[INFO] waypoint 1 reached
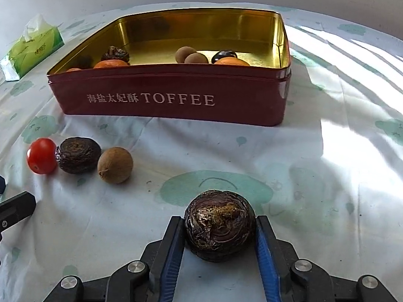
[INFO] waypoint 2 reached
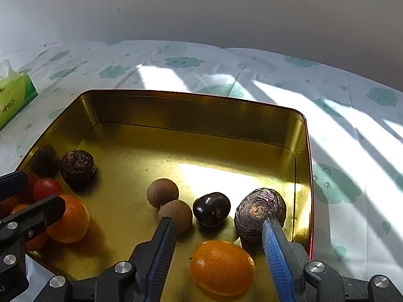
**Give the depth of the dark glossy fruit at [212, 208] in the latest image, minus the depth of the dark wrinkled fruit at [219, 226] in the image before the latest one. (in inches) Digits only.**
2.1

